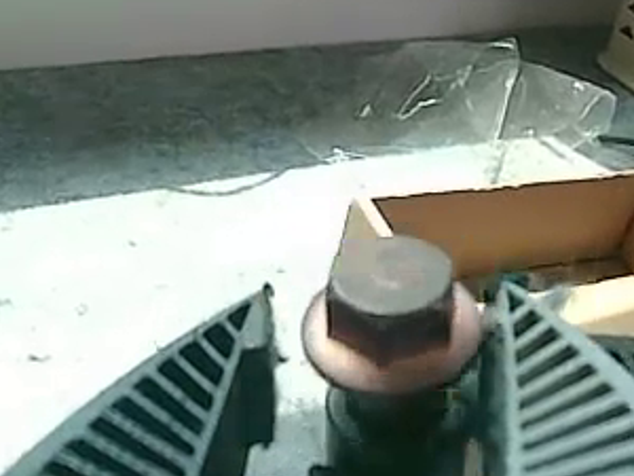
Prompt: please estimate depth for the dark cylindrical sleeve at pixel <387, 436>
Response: Its depth is about 12 centimeters.

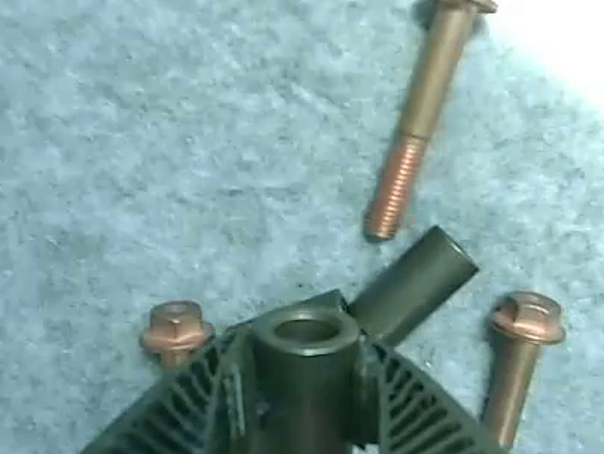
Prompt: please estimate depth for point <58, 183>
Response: Its depth is about 19 centimeters.

